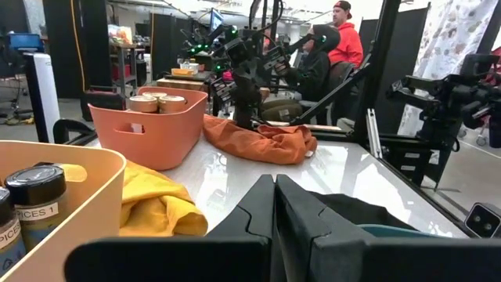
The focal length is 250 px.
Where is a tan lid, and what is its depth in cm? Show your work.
Position in the image: (143, 104)
Edges: (129, 104), (156, 104)
Size in pixels = 156 - 129 = 27 px
Real size ≈ 5.6 cm
Depth = focal length · real size / size in pixels = 250 · 5.6 / 27 = 51.9 cm
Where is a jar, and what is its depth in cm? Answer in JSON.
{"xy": [35, 184], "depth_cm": 22.5}
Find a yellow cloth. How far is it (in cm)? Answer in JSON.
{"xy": [160, 214], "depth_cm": 33.8}
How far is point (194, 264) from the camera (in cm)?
3.5
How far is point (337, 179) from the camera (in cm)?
52.7
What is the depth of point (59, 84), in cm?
366.9
